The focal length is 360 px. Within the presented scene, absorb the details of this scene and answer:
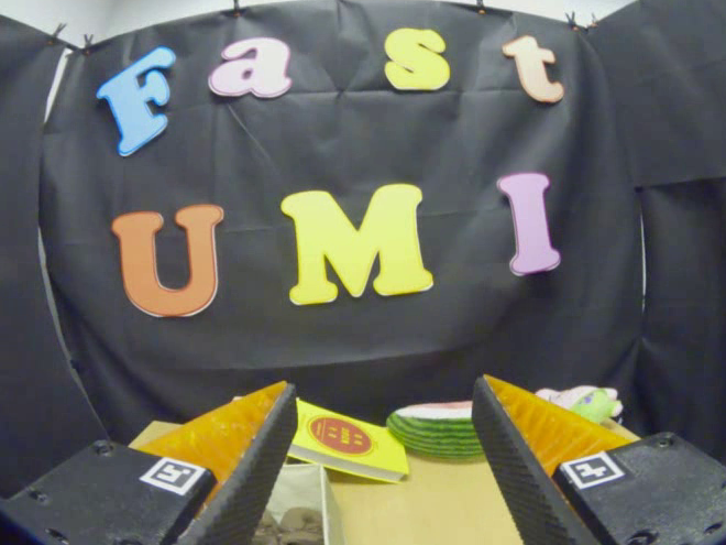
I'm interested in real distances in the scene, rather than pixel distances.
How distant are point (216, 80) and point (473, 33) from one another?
0.854 meters

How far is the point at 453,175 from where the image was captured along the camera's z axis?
0.908 m

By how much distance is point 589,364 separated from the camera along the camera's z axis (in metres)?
0.946

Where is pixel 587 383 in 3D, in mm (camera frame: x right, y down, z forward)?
(714, 425, 950)

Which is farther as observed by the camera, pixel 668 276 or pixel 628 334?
pixel 628 334

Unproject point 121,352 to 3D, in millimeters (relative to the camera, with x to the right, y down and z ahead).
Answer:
(-684, 271, 835)

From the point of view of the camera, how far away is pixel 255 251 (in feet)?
2.882

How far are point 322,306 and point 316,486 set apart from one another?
0.514 m

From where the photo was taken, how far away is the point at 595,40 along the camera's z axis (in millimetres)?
867

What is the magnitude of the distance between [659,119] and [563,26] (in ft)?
1.890

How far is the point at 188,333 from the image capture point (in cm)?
85.4

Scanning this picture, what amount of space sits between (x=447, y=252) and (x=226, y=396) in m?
0.727

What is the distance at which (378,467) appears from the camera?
568 mm

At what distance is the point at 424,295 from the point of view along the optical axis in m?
0.903

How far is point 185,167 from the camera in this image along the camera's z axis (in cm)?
87.2

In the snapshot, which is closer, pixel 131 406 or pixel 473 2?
pixel 131 406

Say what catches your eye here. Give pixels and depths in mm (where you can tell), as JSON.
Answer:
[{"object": "storage box", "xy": [326, 529]}, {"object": "yellow book", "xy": [353, 440], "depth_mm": 634}, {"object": "table", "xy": [425, 534]}]
